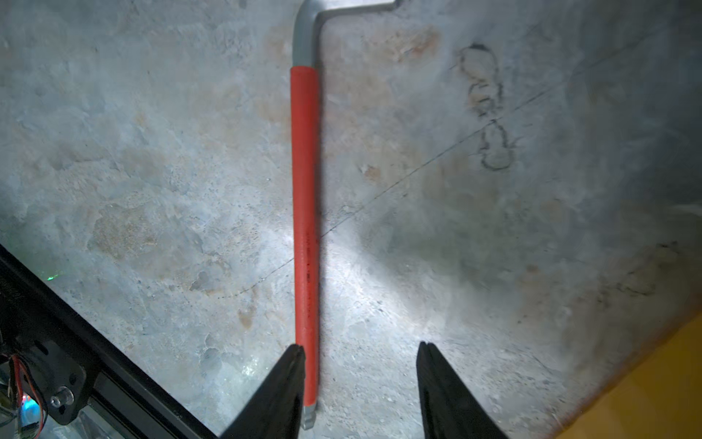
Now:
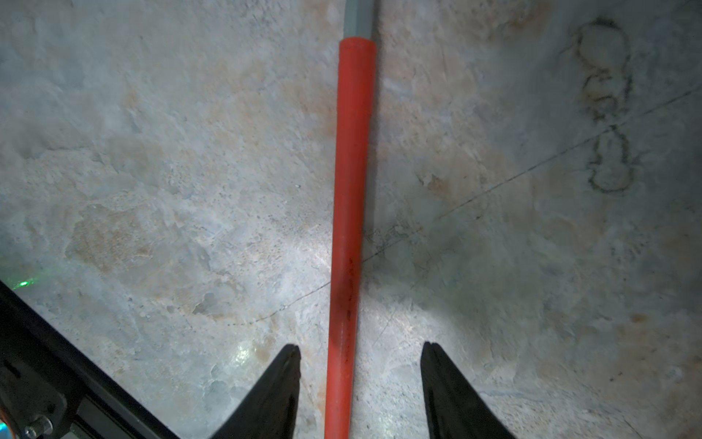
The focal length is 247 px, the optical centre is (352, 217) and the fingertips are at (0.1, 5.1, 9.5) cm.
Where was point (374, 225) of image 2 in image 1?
[327, 206]
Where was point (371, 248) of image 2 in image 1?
[326, 225]
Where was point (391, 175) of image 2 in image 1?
[337, 166]
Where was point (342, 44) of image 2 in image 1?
[292, 71]
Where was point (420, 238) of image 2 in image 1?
[363, 215]
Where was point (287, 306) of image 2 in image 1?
[264, 278]
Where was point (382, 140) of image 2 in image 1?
[329, 140]
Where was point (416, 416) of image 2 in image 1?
[372, 366]
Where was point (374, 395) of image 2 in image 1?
[337, 350]
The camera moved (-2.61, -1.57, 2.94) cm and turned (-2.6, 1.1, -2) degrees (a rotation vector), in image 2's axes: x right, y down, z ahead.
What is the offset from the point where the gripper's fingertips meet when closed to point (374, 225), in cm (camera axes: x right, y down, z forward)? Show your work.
Match in image 1: (327, 206)
Lens distortion: small
Corrected for the turn = (327, 206) rotated by (2.6, -1.1, 2) degrees = (323, 194)
Parallax in x = 323 − 374 = -51 px
Pixels from centre = 323 − 352 = -29 px
Depth = (focal length × move right − pixels from centre × move ahead) / parallax = (247 × (-2.61) − (-29) × 2.94) / (-51) = (-644.67 − (-85.26)) / (-51) = -559.41 / (-51) = 11.0 cm
Right of the camera = (x − centre x) × depth / focal length = (374 − 352) × 11.0 / 247 = 1.0 cm
Down from the camera = (y − centre y) × depth / focal length = (225 − 217) × 11.0 / 247 = 0.4 cm
Offset = (right, down, depth) − fingertips = (1.0, 0.4, 11.0) − (0.1, 5.1, 9.5) = (0.9, -4.7, 1.5) cm
Between the fingers? no
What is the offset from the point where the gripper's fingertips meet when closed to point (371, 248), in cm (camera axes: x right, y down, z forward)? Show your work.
Match in image 1: (326, 225)
Lens distortion: small
Corrected for the turn = (326, 225) rotated by (2.6, -1.1, 2) degrees = (321, 213)
Parallax in x = 321 − 371 = -50 px
Pixels from centre = 321 − 352 = -31 px
Depth = (focal length × move right − pixels from centre × move ahead) / parallax = (247 × (-2.61) − (-31) × 2.94) / (-50) = (-644.67 − (-91.14)) / (-50) = -553.53 / (-50) = 11.1 cm
Right of the camera = (x − centre x) × depth / focal length = (371 − 352) × 11.1 / 247 = 0.9 cm
Down from the camera = (y − centre y) × depth / focal length = (248 − 217) × 11.1 / 247 = 1.4 cm
Offset = (right, down, depth) − fingertips = (0.9, 1.4, 11.1) − (0.1, 5.1, 9.5) = (0.8, -3.7, 1.6) cm
Between the fingers? no
